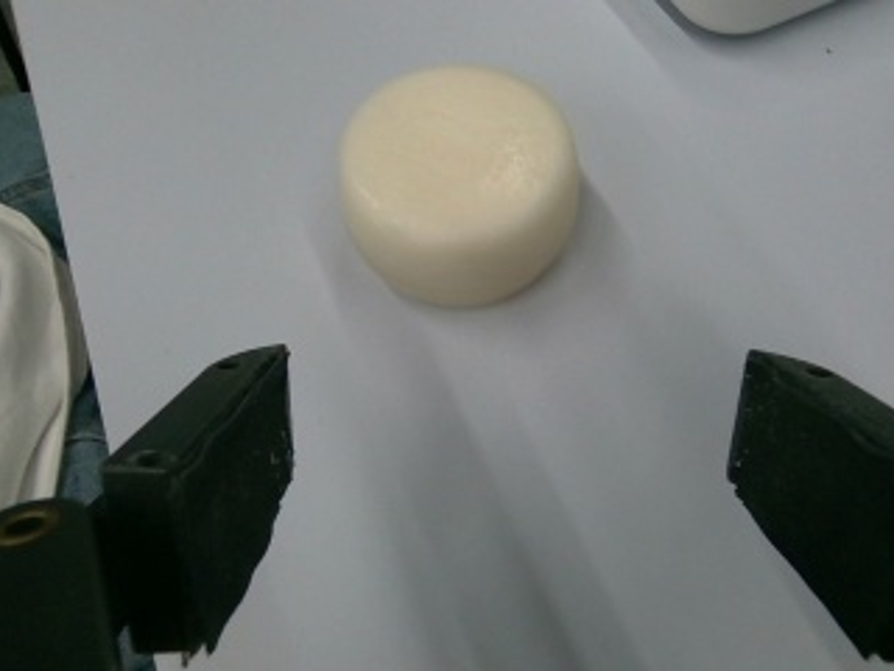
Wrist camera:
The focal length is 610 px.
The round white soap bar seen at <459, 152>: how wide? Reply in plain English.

roughly 6.0 cm

